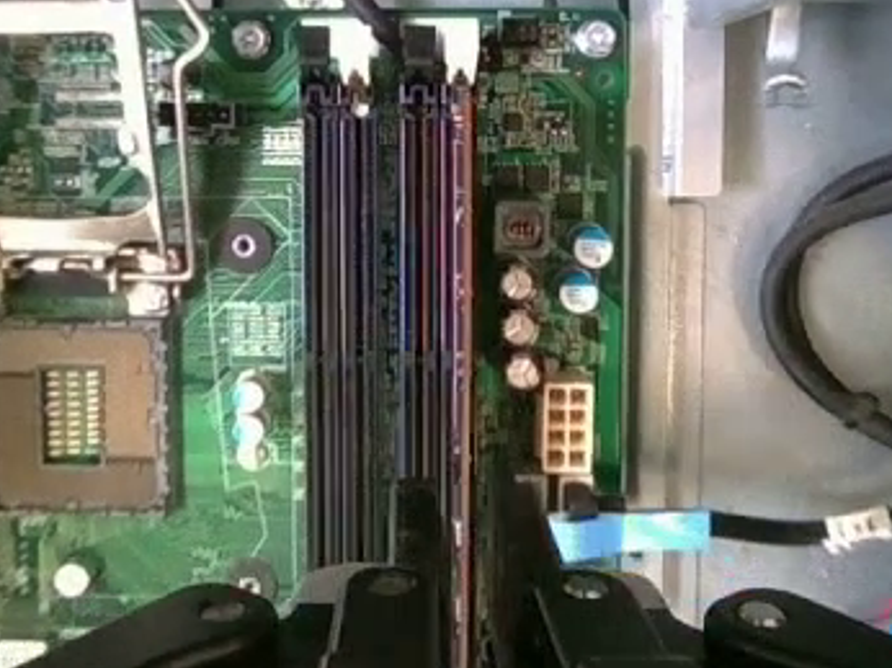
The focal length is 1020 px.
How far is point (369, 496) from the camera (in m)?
0.21
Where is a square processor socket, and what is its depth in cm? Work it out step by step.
Pixel: (76, 411)
Edge pixels: (74, 326), (74, 509)
Size in pixels = 509 − 326 = 183 px
Actual size ≈ 4.0 cm
Distance = focal length × actual size ÷ size in pixels = 1020 × 4.0 ÷ 183 = 22.3 cm
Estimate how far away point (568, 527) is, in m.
0.20
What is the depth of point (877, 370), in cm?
22.9
